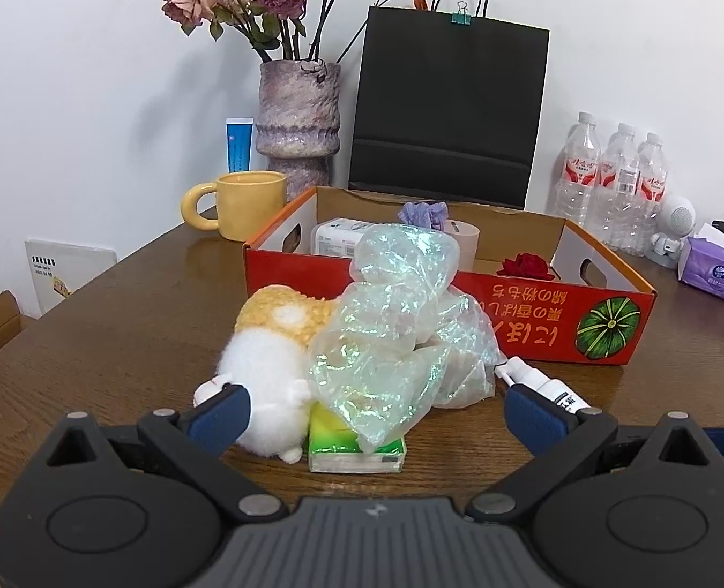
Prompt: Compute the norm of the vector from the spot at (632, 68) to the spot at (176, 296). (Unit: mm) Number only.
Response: 771

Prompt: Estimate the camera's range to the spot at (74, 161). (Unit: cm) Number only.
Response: 74.5

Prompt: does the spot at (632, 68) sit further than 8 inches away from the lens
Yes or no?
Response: Yes.

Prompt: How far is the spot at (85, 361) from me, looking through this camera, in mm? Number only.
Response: 254

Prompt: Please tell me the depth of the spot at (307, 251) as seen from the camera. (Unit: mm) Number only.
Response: 450

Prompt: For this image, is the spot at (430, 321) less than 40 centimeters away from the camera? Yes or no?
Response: Yes.

